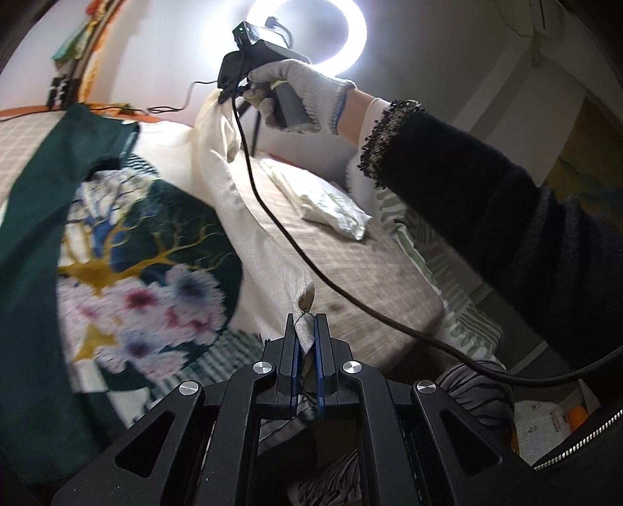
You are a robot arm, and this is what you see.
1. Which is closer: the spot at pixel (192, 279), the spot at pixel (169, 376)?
spot at pixel (169, 376)
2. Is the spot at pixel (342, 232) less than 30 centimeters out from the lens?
No
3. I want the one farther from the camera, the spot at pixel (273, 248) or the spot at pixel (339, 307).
spot at pixel (339, 307)
